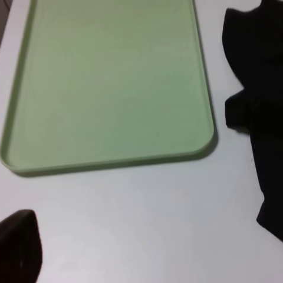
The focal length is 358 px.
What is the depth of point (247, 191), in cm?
41.0
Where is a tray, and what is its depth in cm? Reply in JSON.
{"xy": [106, 83], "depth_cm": 50.8}
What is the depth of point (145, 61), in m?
0.53
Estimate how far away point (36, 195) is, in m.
0.43
